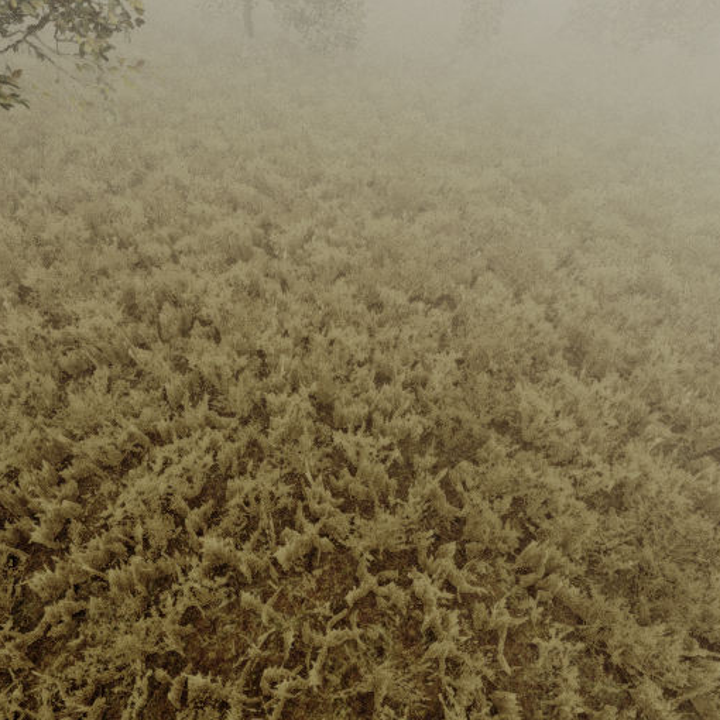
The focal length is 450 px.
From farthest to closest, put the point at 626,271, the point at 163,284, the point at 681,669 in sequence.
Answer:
the point at 626,271 → the point at 163,284 → the point at 681,669

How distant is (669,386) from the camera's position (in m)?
5.56

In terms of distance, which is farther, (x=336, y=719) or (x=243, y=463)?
(x=243, y=463)

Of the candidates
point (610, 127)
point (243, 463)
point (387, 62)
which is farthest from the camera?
point (387, 62)

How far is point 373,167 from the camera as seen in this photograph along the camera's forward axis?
9.30 meters

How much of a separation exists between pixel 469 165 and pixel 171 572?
9499 millimetres

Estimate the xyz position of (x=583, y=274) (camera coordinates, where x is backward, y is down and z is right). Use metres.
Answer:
(-6.51, -1.21, 3.16)

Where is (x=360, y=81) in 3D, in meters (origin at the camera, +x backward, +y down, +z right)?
(-12.59, -7.77, 0.00)

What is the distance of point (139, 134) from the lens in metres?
9.14

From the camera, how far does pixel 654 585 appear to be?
12.1ft

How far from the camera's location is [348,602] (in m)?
3.55

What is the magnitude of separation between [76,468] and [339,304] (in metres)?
3.28

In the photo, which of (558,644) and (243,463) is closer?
(558,644)

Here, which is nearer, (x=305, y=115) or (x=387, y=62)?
(x=305, y=115)

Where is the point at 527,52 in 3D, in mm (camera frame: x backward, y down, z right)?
(-18066, -12132, 6577)

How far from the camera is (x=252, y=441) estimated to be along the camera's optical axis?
4.73 m

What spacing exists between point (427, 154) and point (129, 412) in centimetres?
816

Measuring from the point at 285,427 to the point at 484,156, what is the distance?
7.99 m

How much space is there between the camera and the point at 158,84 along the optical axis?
12.0 meters

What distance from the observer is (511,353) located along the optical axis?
548cm

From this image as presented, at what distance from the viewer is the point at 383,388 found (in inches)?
198

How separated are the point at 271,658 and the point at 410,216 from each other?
675 cm

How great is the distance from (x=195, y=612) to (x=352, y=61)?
1692 centimetres
